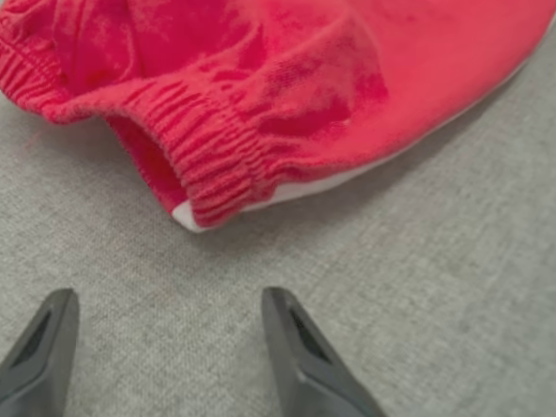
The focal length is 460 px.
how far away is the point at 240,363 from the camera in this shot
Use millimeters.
Approximately 98 mm.
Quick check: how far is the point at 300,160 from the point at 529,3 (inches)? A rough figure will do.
Approximately 6 in.
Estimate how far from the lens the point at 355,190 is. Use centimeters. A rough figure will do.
Approximately 14 cm.
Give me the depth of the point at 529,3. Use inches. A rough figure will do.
Approximately 8 in.
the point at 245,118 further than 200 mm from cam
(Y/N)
N.
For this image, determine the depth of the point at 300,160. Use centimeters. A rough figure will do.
Approximately 12 cm.
